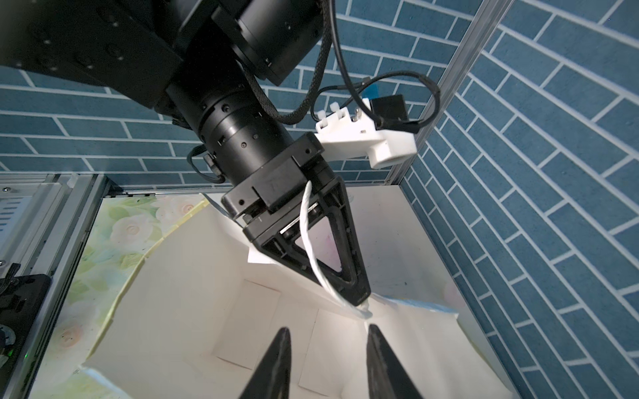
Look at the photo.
A string stretched from the point at (x=78, y=141) to the point at (x=142, y=83) would measure 46 cm.
Measured from the camera, the farther of the point at (x=310, y=371) and the point at (x=390, y=60) is the point at (x=390, y=60).
The depth of the point at (x=71, y=284) minus the depth of the point at (x=316, y=279) comes out to 20 cm.
From the viewpoint of this photo, the point at (x=78, y=141) is 41 cm away.
Of the pair the point at (x=103, y=27) and the point at (x=142, y=83), the one farther out is the point at (x=142, y=83).
